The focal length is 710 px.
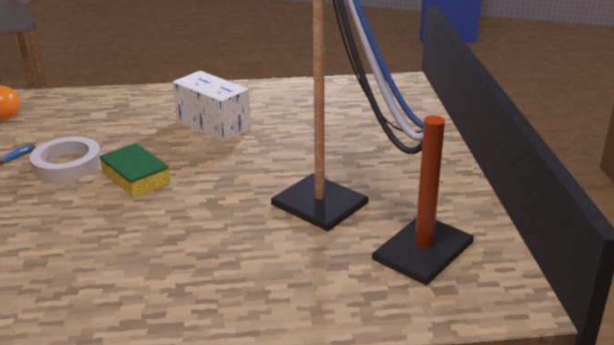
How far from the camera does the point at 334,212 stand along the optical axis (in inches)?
40.21

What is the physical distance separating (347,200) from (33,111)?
2.203 feet

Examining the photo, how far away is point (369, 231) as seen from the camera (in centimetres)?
100.5

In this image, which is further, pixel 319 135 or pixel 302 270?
pixel 319 135

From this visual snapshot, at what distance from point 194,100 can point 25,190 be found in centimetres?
31.6

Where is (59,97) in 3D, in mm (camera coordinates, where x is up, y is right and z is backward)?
(148, -487, -1412)

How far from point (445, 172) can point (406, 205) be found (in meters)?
0.12

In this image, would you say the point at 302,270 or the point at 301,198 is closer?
the point at 302,270

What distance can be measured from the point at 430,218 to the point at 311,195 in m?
0.21

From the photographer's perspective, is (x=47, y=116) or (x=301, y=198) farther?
(x=47, y=116)

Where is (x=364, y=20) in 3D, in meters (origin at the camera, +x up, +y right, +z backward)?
(0.187, 0.071, -0.866)

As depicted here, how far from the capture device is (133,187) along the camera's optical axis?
1.08m

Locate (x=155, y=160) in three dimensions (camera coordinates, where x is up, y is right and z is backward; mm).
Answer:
(19, -238, -1122)

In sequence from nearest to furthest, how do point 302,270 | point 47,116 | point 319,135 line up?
1. point 302,270
2. point 319,135
3. point 47,116

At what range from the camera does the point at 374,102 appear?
2.983ft

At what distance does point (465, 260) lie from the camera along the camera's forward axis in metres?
0.94

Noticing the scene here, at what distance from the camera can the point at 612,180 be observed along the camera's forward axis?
269.5 centimetres

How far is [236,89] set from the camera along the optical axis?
1243 millimetres

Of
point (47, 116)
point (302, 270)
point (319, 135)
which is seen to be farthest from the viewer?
point (47, 116)

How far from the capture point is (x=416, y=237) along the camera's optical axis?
944 millimetres

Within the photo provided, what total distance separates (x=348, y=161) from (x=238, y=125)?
0.21 meters

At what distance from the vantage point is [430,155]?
87.0 cm

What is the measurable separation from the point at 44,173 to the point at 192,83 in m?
0.29
